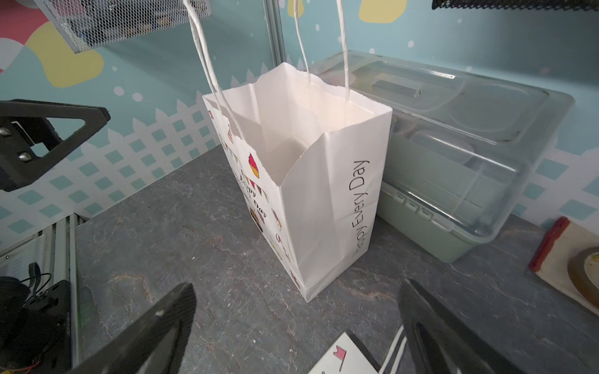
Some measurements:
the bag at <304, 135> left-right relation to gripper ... right
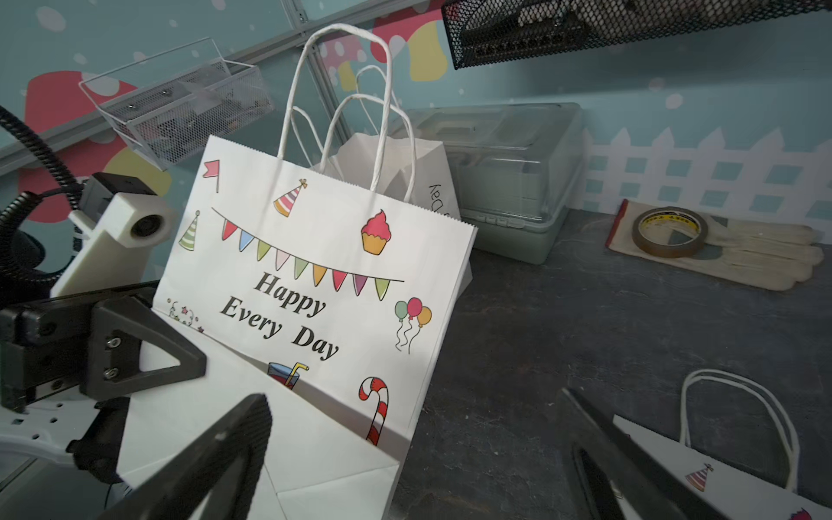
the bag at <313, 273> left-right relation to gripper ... left
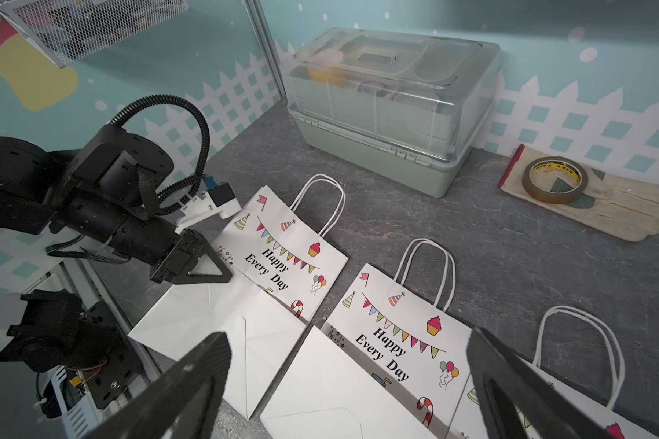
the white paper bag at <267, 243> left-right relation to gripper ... left
